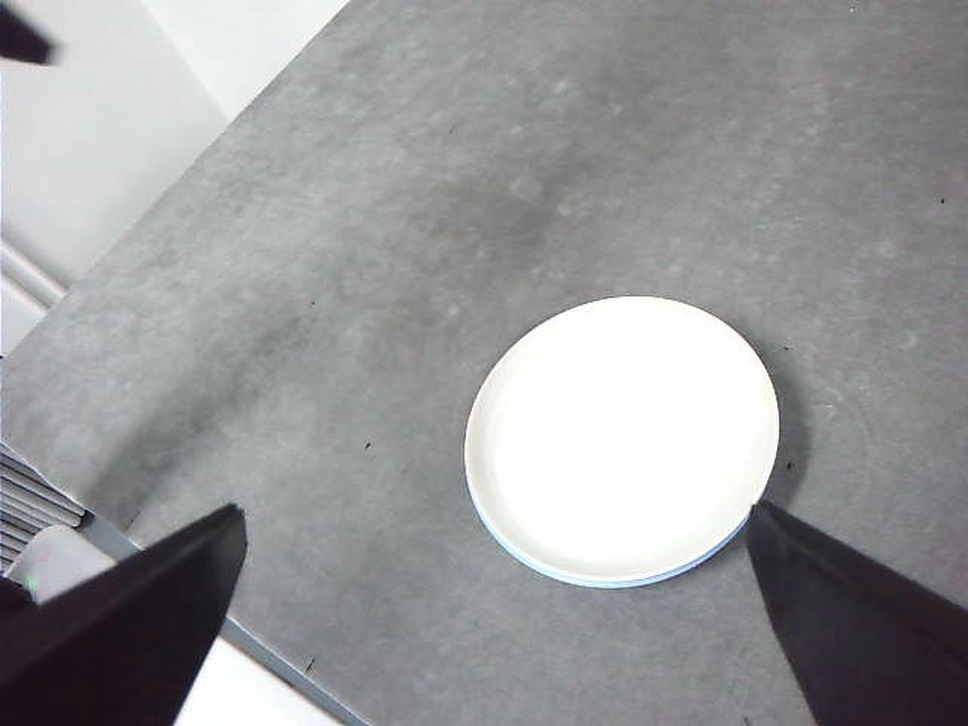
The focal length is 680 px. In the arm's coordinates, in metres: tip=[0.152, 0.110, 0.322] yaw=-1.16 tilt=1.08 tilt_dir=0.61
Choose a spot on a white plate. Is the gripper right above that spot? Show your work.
White plate: at (623, 430)
Where the gripper would land: below the picture
Error right in the picture: about -0.013 m
Error up in the picture: about 0.196 m
Picture right, in the arm's axes = (cos(yaw), sin(yaw)) = (cos(-1.16), sin(-1.16)) = (0.399, -0.917)
Picture up, in the arm's axes = (-sin(yaw), cos(yaw)) = (0.917, 0.399)
Move = error right * picture right + error up * picture up = -0.013 * (0.399, -0.917) + 0.196 * (0.917, 0.399) = (0.175, 0.090) m
Target = tip + move = (0.152, 0.110) + (0.175, 0.090) = (0.327, 0.200) m
Distance to move = sqrt(0.175^2 + 0.090^2) = 0.197 m
Lined up (within 0.02 m)? 0.197 >= 0.02, so no
